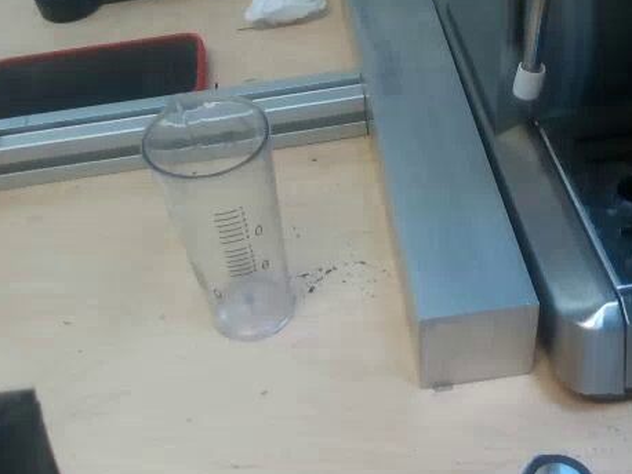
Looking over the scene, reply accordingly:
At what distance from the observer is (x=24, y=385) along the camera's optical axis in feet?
1.329

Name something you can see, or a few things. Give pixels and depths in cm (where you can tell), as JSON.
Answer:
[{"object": "thick metal bar", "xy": [429, 172], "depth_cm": 40.3}, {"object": "aluminium rail", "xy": [134, 131]}, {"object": "clear measuring glass", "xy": [225, 222]}, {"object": "red-cased phone", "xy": [86, 76], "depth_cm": 55.5}]

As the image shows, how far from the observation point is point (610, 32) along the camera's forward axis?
1.256 ft

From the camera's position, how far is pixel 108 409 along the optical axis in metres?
0.389

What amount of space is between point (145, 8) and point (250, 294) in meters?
0.336

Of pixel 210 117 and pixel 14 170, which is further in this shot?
pixel 14 170

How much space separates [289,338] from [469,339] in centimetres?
9.5

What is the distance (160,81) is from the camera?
541mm

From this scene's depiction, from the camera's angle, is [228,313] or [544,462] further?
[228,313]

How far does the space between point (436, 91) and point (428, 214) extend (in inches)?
3.72

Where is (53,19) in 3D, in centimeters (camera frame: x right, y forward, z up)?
(-19.4, 63.4, 16.1)

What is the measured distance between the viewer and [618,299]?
33.4cm

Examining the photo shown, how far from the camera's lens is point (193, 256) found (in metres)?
0.367

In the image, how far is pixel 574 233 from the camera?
1.185 feet

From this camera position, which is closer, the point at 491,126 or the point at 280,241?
the point at 280,241

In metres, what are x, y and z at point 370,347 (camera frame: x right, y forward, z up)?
(0.026, 0.397, -0.053)

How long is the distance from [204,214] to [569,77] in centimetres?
18.8

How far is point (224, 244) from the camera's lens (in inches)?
13.91
